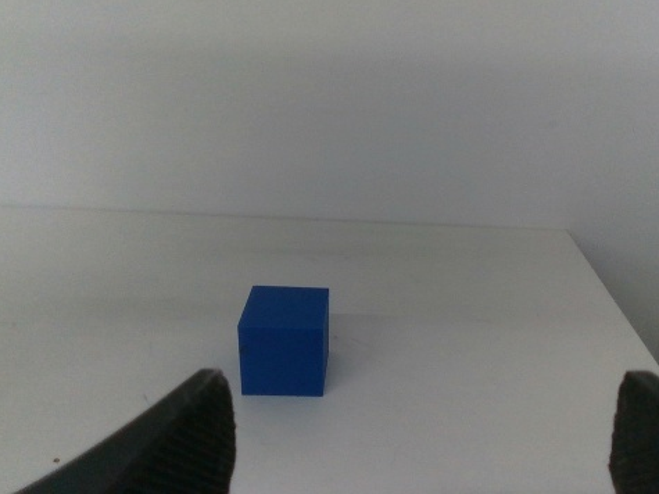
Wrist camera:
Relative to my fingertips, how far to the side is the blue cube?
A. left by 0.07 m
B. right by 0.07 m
A

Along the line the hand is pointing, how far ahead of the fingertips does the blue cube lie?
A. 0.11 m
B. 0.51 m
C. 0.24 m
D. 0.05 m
C

